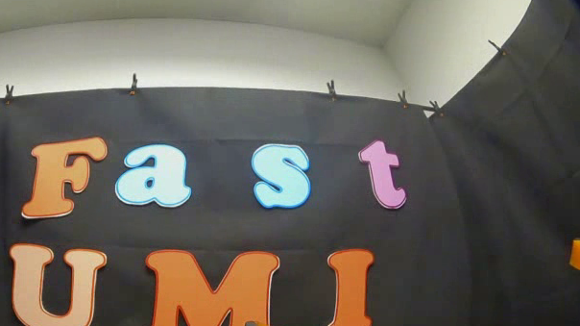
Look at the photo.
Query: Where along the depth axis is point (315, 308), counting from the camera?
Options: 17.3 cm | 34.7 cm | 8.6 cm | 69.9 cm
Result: 69.9 cm
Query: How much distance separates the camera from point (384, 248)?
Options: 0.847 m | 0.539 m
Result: 0.847 m
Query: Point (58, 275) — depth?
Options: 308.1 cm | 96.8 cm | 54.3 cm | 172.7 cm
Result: 54.3 cm
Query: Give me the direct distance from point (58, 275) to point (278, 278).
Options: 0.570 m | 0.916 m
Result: 0.570 m
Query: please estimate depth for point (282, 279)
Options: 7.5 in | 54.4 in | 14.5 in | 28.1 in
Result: 28.1 in
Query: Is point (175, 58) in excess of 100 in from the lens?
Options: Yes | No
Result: No
